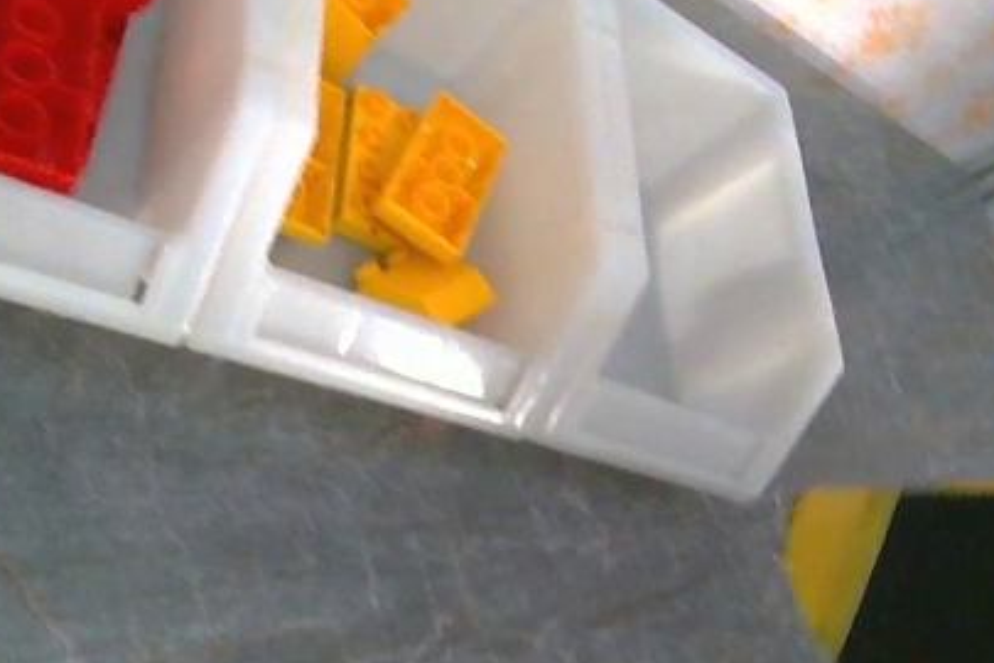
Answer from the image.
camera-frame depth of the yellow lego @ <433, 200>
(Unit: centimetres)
33.0
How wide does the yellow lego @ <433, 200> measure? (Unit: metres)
0.032
